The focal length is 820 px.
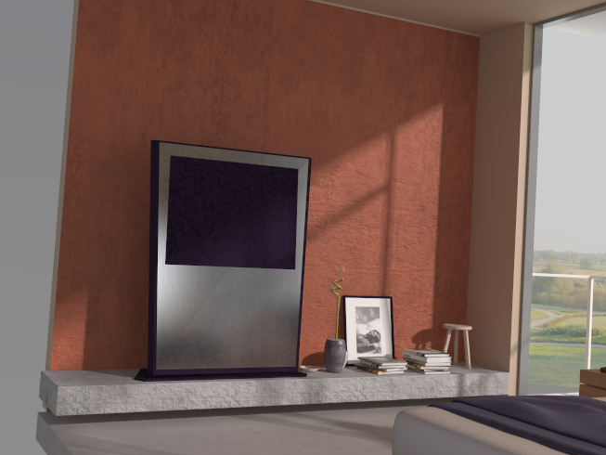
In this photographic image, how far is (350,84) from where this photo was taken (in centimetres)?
664

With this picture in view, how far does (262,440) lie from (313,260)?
177 centimetres

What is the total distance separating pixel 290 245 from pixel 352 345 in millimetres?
1141

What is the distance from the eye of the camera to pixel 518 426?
3.12 m

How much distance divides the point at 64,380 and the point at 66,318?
1.69 feet

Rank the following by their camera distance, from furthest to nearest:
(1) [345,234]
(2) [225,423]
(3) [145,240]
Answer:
1. (1) [345,234]
2. (3) [145,240]
3. (2) [225,423]

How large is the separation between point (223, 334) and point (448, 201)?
250cm

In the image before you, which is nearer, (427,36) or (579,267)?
(427,36)

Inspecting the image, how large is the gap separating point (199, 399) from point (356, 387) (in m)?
1.20

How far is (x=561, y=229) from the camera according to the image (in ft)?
74.9

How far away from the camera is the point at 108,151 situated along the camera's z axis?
5768mm

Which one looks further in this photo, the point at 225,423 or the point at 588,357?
the point at 588,357

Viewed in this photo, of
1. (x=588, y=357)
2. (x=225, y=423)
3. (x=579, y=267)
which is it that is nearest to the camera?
(x=225, y=423)

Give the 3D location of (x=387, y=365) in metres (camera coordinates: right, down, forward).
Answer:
(0.64, 1.04, 6.23)

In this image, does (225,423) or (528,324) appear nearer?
(225,423)

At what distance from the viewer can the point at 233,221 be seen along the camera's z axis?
5742 millimetres

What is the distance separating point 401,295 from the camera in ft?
22.6

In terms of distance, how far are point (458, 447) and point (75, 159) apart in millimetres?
3617

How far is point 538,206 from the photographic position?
2299cm

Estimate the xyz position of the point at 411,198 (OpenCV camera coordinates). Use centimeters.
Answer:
(92, -25, 693)

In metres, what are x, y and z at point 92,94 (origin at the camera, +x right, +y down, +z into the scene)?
(-1.46, -0.92, 5.71)

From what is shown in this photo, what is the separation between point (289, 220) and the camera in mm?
5940

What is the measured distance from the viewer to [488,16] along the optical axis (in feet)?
21.7
